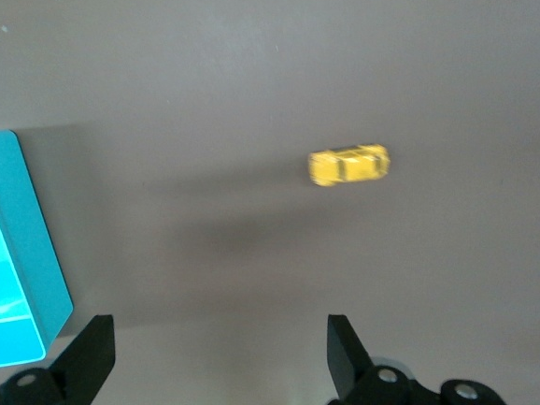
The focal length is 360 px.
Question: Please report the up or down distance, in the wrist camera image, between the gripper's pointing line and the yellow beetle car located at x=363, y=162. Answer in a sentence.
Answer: The up/down offset of the yellow beetle car located at x=363, y=162 from the tool axis, in the end effector's frame, is 64 mm up.

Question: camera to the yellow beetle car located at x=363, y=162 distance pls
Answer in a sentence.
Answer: The range from the camera to the yellow beetle car located at x=363, y=162 is 477 mm.

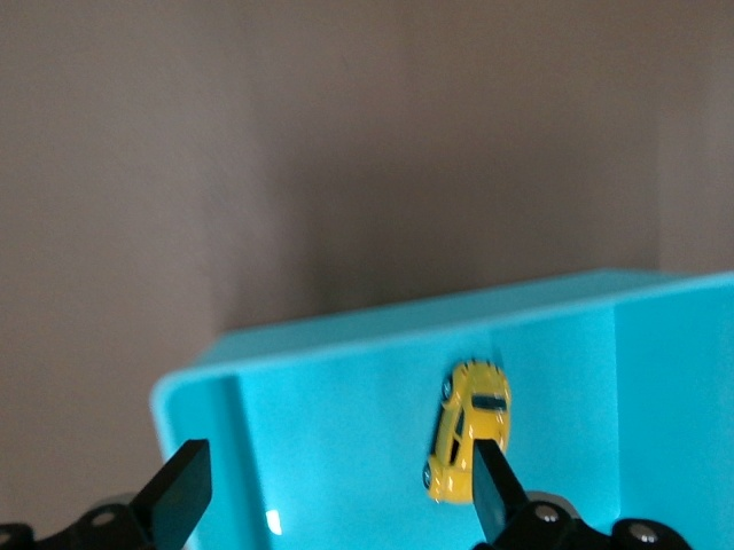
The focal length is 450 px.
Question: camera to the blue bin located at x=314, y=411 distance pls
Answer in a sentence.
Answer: The range from the camera to the blue bin located at x=314, y=411 is 313 mm.

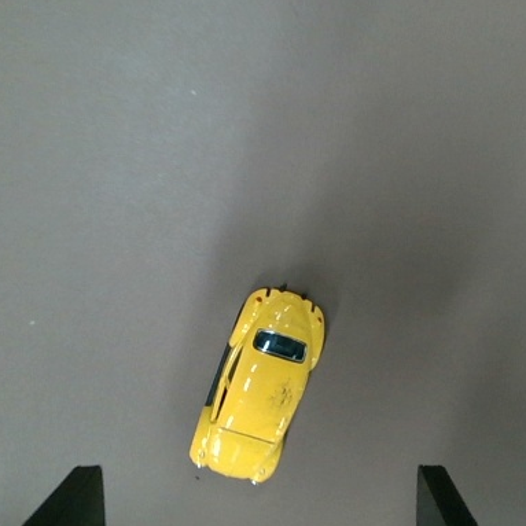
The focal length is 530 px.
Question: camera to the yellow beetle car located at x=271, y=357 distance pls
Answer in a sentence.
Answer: The range from the camera to the yellow beetle car located at x=271, y=357 is 254 mm.

